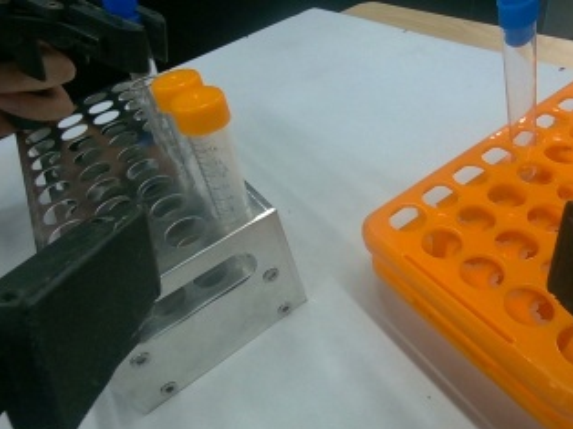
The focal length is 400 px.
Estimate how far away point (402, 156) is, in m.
0.312
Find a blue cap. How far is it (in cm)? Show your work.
Position in the image: (522, 19)
Endpoints: (499, 22), (535, 22)
Size in pixels = 535 − 499 = 36 px
Actual size ≈ 1.5 cm
Depth = focal length × actual size ÷ size in pixels = 400 × 1.5 ÷ 36 = 16.7 cm
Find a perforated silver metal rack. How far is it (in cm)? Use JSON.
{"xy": [97, 167], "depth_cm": 23.7}
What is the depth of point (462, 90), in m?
0.365
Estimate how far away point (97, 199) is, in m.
0.210
